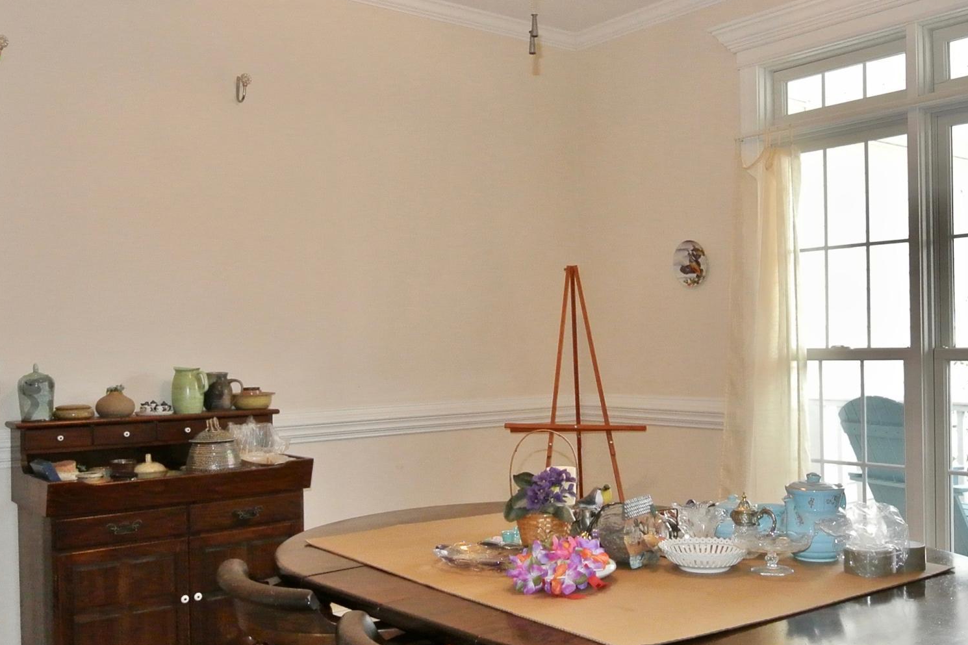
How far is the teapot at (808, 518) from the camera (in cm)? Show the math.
Edges: (812, 473), (812, 562)
Real size ≈ 20.6 cm
Size in the image = 562 - 473 = 89 px
Focal length ≈ 980 px
Depth = focal length * real size / size in the image = 980 * 20.6 / 89 = 226.8 cm
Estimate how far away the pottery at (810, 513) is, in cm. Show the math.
Edges: (813, 473), (813, 562)
Real size ≈ 20.6 cm
Size in the image = 562 - 473 = 89 px
Depth = focal length * real size / size in the image = 980 * 20.6 / 89 = 226.8 cm
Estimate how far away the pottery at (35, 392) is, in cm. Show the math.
Edges: (32, 362), (32, 420)
Real size ≈ 18.7 cm
Size in the image = 420 - 362 = 58 px
Depth = focal length * real size / size in the image = 980 * 18.7 / 58 = 316.0 cm
